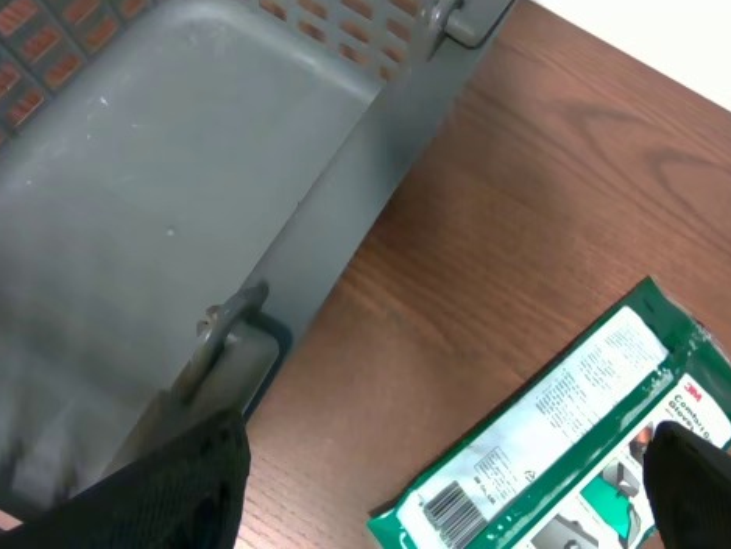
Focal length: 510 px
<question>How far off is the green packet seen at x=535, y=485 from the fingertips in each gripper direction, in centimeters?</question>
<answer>right by 6.7; down by 22.2; forward by 18.1</answer>
